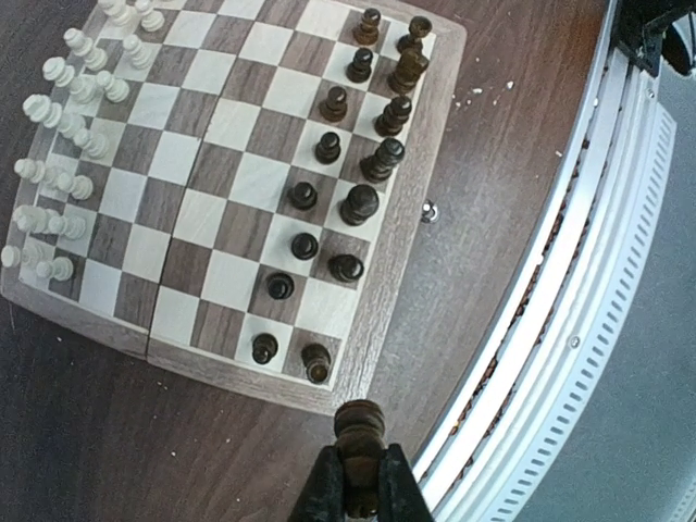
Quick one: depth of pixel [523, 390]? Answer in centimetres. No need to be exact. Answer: 26 centimetres
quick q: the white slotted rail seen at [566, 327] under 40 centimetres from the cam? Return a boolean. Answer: true
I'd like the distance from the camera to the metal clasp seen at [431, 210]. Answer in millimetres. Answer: 246 millimetres
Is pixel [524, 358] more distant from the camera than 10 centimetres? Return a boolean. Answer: true
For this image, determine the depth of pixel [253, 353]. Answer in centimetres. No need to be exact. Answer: 20 centimetres
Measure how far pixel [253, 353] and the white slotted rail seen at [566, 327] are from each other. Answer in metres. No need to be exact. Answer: 0.24 metres
